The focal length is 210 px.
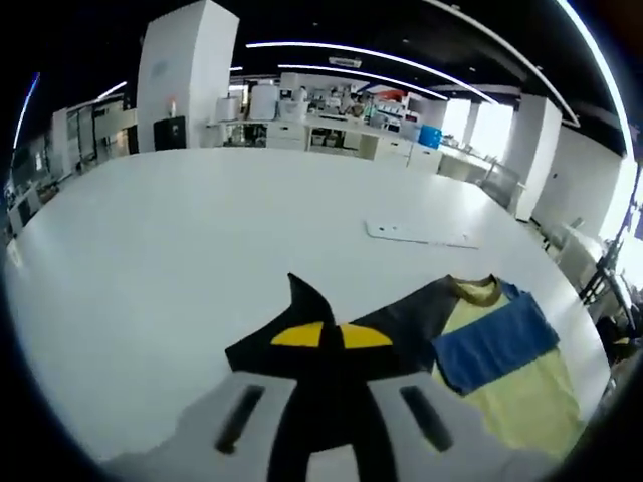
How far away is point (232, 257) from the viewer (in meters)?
0.309

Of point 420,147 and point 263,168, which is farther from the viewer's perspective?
point 420,147

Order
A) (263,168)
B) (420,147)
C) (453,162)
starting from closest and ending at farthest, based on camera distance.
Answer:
(263,168)
(420,147)
(453,162)

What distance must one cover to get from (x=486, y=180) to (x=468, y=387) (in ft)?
9.676

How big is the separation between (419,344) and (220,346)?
0.757ft

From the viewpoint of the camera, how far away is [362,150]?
265.0cm

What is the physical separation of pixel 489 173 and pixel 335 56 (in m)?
4.424

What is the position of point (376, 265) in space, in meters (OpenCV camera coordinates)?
(0.076, 0.043, 0.339)

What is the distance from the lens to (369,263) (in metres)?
0.340

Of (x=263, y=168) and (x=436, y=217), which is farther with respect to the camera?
(x=263, y=168)

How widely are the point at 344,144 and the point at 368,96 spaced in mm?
1645

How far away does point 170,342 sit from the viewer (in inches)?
6.88

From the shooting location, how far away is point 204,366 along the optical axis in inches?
6.59

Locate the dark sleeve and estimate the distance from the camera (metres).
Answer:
[402, 316], 0.256 metres

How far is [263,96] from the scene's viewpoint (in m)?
1.626

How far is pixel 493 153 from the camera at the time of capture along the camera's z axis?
3.745 metres

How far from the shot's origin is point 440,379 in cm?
18.0

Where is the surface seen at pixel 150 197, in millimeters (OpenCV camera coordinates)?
(-499, -116, 433)
